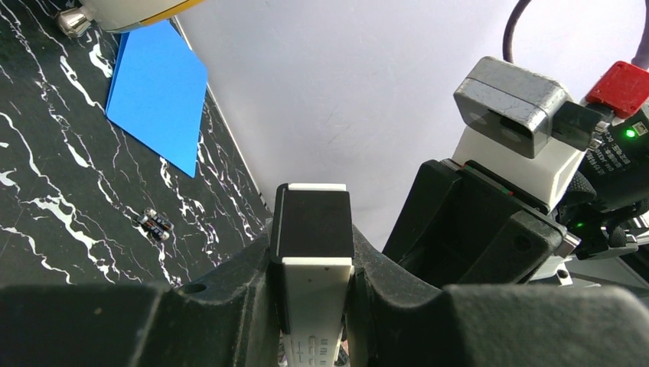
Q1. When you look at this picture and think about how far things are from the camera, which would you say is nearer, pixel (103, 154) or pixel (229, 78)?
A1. pixel (103, 154)

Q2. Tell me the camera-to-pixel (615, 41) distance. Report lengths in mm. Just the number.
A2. 592

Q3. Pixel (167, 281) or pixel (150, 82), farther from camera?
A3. pixel (150, 82)

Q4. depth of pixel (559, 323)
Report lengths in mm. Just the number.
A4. 32

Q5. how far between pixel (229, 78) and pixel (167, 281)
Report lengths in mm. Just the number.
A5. 452

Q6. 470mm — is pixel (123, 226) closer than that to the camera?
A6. yes

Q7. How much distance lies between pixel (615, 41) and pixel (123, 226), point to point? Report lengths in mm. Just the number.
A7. 839

